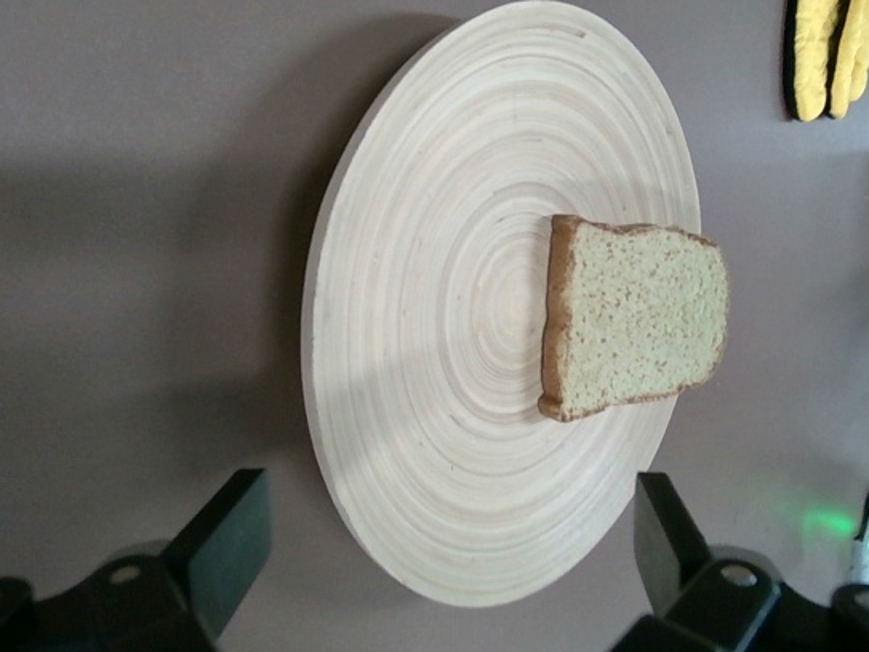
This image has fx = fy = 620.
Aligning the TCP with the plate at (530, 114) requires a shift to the right.
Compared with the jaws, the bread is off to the right.
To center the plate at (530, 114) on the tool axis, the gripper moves 1.2 inches right and 5.1 inches up.
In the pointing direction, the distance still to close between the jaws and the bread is 8.6 inches.
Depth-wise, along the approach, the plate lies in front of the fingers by 6.6 inches.
